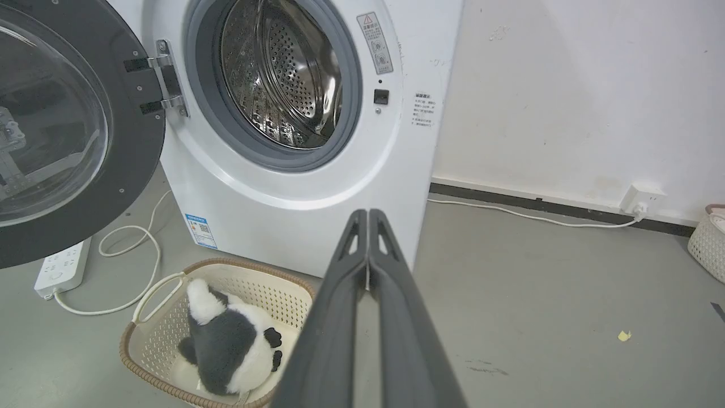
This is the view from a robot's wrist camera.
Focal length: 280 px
(1) which one is more distant the power strip at (59, 266) or the door at (63, 131)
Format: JSON
Solution: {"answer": "power strip"}
(2) please estimate depth for the spot at (481, 60)
Report lengths in mm. Format: JSON
Solution: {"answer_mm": 785}
(3) does the spot at (332, 213) exceed 200 mm in distance from the camera
Format: JSON
Solution: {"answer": true}
(4) Estimate the camera's range to the spot at (233, 326). Report lengths in mm. Format: JSON
Solution: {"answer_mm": 481}
